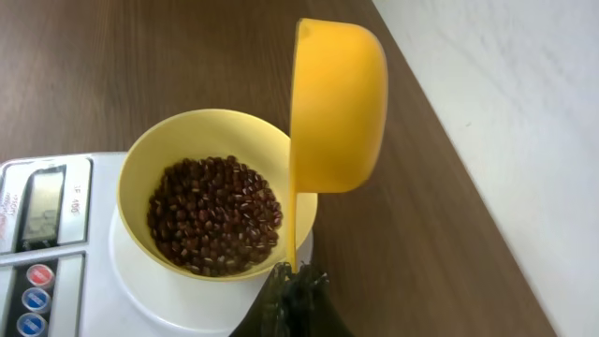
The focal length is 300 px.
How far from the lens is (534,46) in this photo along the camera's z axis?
0.328 m

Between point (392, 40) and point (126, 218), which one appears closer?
point (126, 218)

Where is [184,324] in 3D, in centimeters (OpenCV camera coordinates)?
(-6.9, 9.6, 18.5)

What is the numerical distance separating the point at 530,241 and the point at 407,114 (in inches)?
8.40

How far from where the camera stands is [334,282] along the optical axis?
0.876 feet

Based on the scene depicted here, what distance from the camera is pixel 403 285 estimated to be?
288 millimetres

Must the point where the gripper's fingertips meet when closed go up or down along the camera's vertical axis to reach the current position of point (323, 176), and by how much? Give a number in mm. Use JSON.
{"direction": "up", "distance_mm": 32}

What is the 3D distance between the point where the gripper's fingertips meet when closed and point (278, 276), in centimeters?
1.5

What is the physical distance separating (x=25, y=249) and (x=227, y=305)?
135mm

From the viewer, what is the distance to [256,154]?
0.238 metres

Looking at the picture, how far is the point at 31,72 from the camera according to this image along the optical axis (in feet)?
0.922

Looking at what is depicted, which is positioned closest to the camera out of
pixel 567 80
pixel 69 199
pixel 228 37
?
pixel 69 199

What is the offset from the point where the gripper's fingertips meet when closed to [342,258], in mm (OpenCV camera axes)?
(42, 49, 187)

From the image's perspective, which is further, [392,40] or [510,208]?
[392,40]

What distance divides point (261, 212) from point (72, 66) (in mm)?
247

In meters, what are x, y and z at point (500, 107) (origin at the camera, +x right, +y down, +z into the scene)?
(0.247, -0.074, 0.365)

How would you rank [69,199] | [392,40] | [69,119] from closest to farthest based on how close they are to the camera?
[69,199], [69,119], [392,40]

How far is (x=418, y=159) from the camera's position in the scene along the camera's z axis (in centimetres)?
39.2

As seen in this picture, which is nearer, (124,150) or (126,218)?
(126,218)

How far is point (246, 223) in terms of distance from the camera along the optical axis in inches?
8.57

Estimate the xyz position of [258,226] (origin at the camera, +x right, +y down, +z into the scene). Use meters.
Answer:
(-0.028, 0.042, 0.221)

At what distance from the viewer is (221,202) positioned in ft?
0.719

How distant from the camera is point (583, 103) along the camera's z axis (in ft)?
0.954

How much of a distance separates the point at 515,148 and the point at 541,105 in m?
0.053

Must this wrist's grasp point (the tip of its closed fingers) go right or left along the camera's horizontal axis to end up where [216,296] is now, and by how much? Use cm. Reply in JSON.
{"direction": "left", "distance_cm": 5.2}

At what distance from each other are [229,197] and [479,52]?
1.212 feet

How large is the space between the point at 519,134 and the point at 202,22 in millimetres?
412
